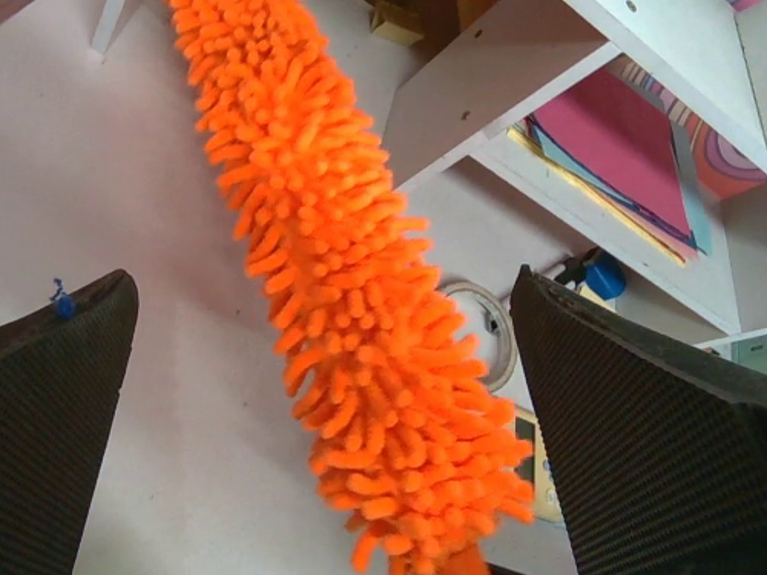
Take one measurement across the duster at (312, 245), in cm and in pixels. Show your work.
True size ≈ 8.3 cm
Edges: (247, 272), (403, 208)
Size in pixels = √((403 - 247)² + (272 - 208)²) = 169 px
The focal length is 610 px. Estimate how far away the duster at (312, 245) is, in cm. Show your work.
Depth = focal length × true size / size in pixels = 610 × 8.3 / 169 = 30.0 cm
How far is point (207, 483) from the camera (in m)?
0.354
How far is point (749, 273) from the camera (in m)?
0.538
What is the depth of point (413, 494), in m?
0.232
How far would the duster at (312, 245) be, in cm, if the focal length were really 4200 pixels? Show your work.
Depth = focal length × true size / size in pixels = 4200 × 8.3 / 169 = 206.3 cm
